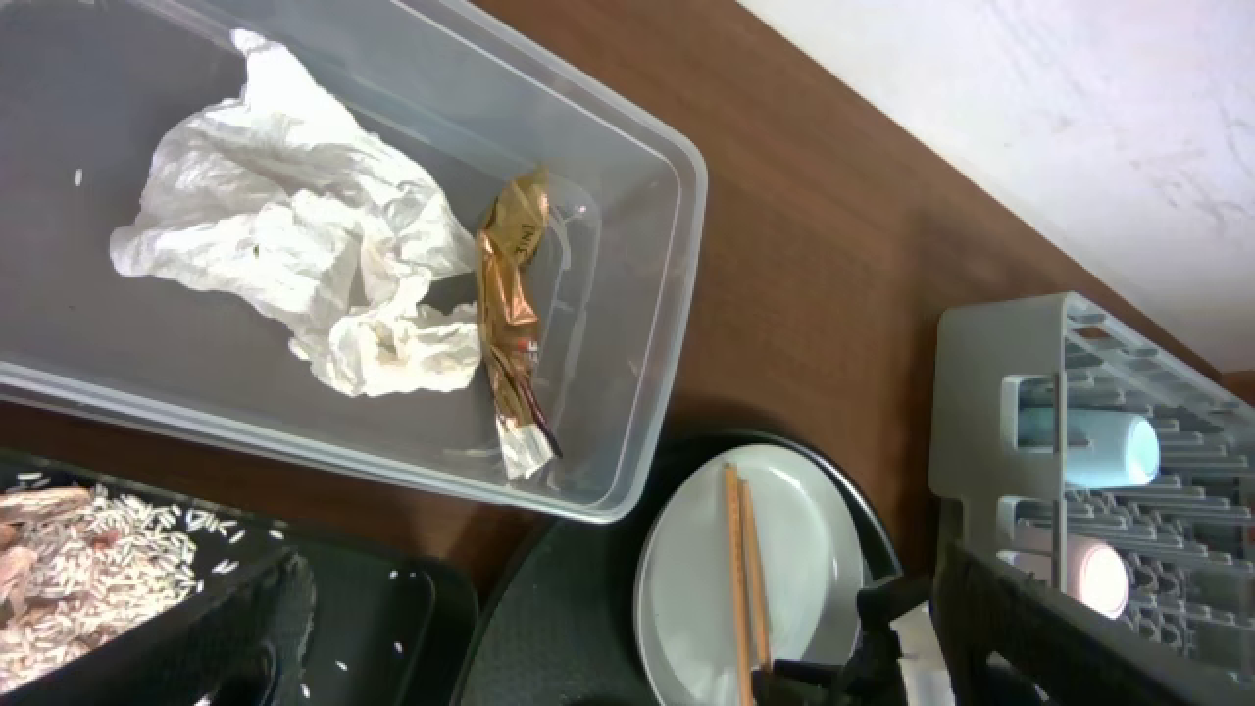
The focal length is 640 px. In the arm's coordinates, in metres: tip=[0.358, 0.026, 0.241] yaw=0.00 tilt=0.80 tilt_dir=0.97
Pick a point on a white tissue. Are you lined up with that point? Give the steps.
White tissue: pixel (285, 204)
Where the gripper would land, going straight down: (367, 498)
Gap right in the image ≈ -0.050 m
Gap up in the image ≈ 0.122 m
Image right, in the arm's axes = (cos(yaw), sin(yaw)) = (cos(0.00), sin(0.00)) = (1.000, 0.000)
Image up, in the arm's axes = (-sin(yaw), cos(yaw)) = (0.000, 1.000)
Move = gap right · image right + gap up · image up = -0.050 · (1.000, 0.000) + 0.122 · (0.000, 1.000) = (-0.050, 0.122) m
Target = tip + move = (0.358, 0.026) + (-0.050, 0.122) = (0.308, 0.148) m
Distance to move = √((-0.050)² + 0.122²) = 0.132 m
Lined up (within 0.02 m)? 0.132 ≥ 0.02, so no
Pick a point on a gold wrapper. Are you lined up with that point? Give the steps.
Gold wrapper: pixel (506, 242)
Where the gripper would land, going straight down: (367, 498)
Gap right in the image ≈ 0.052 m
Gap up in the image ≈ 0.130 m
Image right, in the arm's axes = (cos(yaw), sin(yaw)) = (cos(0.00), sin(0.00)) = (1.000, 0.000)
Image up, in the arm's axes = (-sin(yaw), cos(yaw)) = (0.000, 1.000)
Move = gap right · image right + gap up · image up = 0.052 · (1.000, 0.000) + 0.130 · (0.000, 1.000) = (0.052, 0.130) m
Target = tip + move = (0.358, 0.026) + (0.052, 0.130) = (0.410, 0.156) m
Distance to move = √(0.052² + 0.130²) = 0.140 m
Lined up (within 0.02 m)? 0.140 ≥ 0.02, so no
